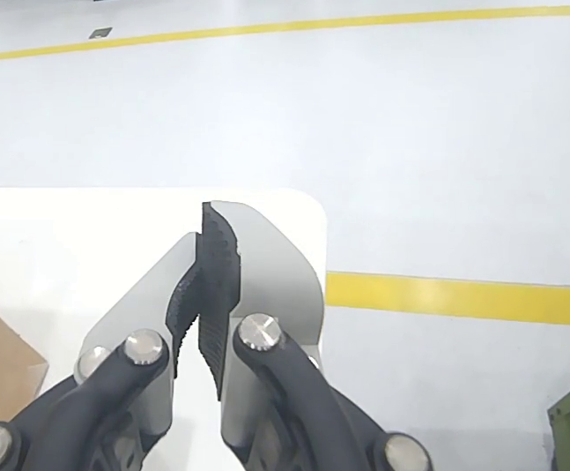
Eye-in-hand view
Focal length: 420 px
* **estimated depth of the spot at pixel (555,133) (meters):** 1.3
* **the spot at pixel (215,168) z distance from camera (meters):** 1.3
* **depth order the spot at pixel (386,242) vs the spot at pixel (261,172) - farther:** spot at pixel (261,172)
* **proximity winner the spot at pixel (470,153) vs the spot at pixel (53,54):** spot at pixel (470,153)
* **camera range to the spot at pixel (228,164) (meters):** 1.3
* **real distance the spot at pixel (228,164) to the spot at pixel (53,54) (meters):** 1.2
